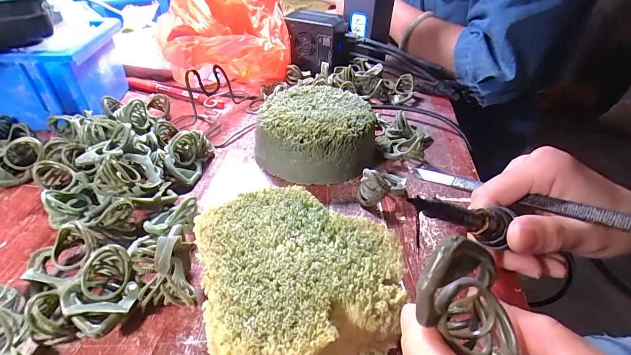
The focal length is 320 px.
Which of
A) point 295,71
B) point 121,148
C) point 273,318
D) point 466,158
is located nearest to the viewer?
point 273,318

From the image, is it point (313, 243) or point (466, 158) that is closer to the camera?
point (313, 243)

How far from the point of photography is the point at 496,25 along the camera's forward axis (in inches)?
14.90

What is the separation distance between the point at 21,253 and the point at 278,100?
0.215m

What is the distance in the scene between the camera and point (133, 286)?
0.579ft

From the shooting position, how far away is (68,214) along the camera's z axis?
0.213 metres

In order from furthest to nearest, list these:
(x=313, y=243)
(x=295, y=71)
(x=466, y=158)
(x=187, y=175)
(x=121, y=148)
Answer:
(x=295, y=71) → (x=466, y=158) → (x=187, y=175) → (x=121, y=148) → (x=313, y=243)

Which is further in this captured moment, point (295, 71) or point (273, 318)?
point (295, 71)

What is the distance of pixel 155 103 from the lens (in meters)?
0.335

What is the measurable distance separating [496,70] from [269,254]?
14.86 inches

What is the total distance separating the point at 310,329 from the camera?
0.423 ft

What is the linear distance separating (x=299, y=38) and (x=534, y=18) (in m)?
0.276

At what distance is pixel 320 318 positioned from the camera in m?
0.134

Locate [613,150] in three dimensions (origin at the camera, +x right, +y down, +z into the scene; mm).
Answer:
(1647, -149, 1754)

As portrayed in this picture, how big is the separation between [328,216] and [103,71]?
302mm

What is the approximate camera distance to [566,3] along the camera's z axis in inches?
14.28

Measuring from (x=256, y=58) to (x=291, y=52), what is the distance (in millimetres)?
66

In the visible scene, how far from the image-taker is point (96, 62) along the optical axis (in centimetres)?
31.2

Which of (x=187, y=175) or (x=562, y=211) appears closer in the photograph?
(x=562, y=211)

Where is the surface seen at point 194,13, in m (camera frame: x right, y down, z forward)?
(-0.150, -0.203, 0.394)

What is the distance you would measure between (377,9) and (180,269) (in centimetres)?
38.0

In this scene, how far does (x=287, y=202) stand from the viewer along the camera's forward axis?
187 millimetres

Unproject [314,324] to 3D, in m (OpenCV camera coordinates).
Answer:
(-0.001, 0.061, 0.131)
